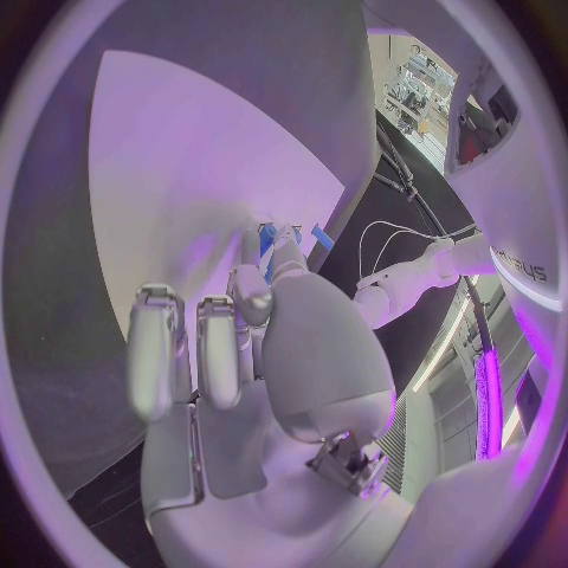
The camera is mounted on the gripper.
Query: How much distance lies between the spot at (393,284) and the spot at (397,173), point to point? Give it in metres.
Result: Estimated: 0.539 m.
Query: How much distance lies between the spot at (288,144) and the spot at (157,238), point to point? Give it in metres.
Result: Estimated: 0.114 m.
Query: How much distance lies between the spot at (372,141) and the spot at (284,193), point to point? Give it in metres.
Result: Estimated: 0.325 m.
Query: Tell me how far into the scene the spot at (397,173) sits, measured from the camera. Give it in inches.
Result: Roughly 21.4 in.
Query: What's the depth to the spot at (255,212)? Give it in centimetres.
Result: Depth: 13.4 cm.
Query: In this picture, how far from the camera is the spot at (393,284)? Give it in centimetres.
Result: Roughly 31.6 cm.
